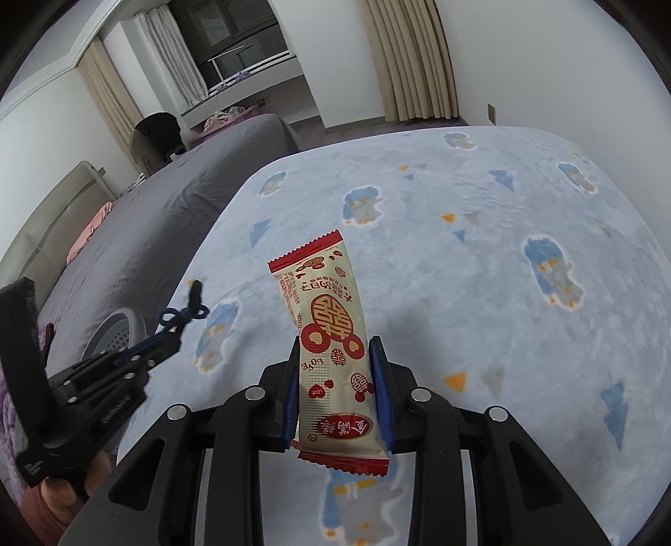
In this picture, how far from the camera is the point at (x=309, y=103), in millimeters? 2040 millimeters from the camera.
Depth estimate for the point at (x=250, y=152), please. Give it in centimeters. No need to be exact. Roughly 85 centimeters.
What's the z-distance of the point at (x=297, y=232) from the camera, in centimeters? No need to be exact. Close to 31 centimeters.
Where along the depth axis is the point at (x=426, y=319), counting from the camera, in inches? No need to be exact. The camera is 8 inches from the point at (x=426, y=319).
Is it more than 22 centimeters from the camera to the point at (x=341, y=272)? no
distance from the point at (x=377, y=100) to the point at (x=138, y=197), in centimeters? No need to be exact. It's about 172 centimeters.
